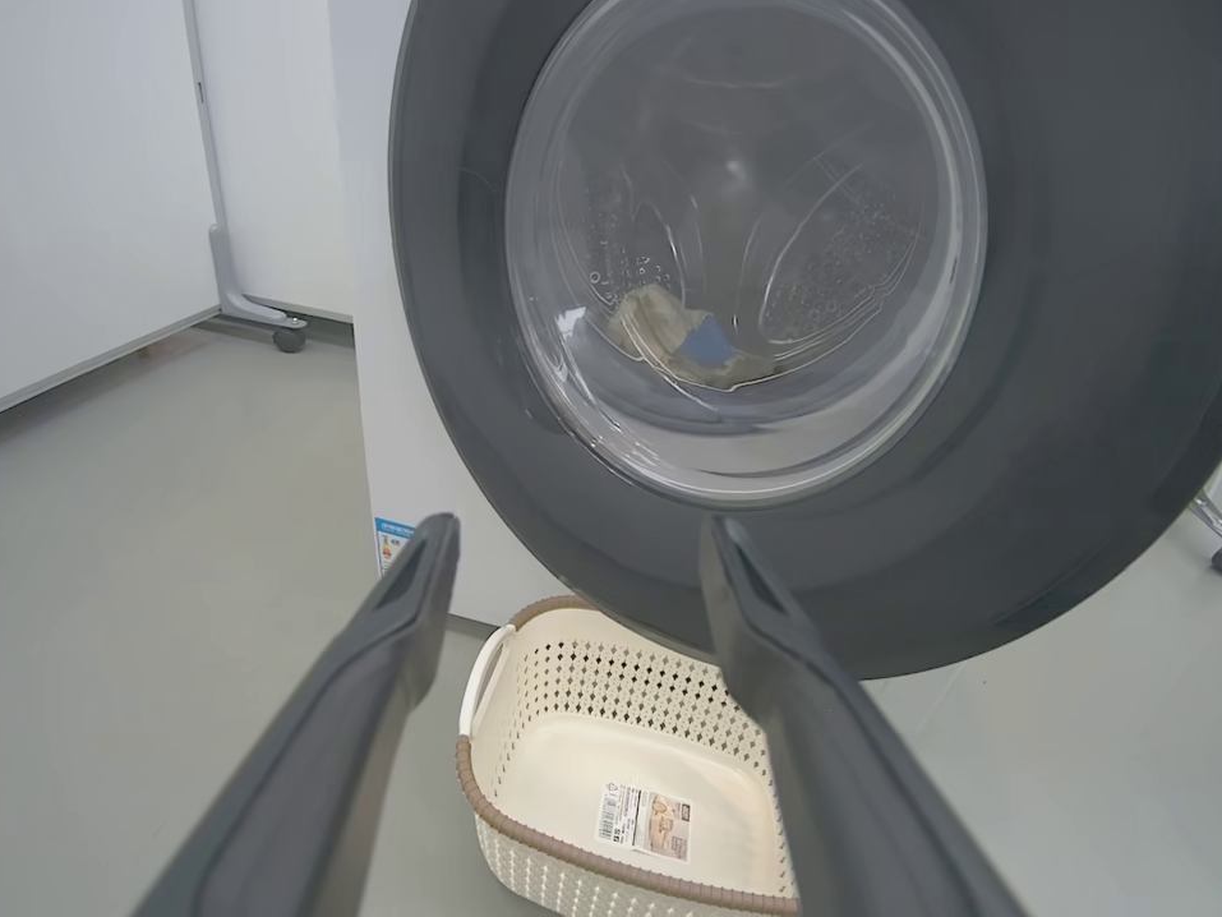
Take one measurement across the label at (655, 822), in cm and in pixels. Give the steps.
Actual span: about 7.7 cm
Opposite edges: (601, 809), (689, 831)
Apparent span = sqrt((689 - 601)^2 + (831 - 809)^2) = 91 px
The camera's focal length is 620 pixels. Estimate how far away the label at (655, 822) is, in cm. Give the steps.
Depth = focal length * actual span / apparent span = 620 * 7.7 / 91 = 52.5 cm
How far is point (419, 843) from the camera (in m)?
0.508
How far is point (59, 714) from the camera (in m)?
0.575
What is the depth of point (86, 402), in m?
1.040
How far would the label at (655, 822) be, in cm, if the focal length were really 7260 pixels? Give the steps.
Depth = focal length * actual span / apparent span = 7260 * 7.7 / 91 = 614.3 cm
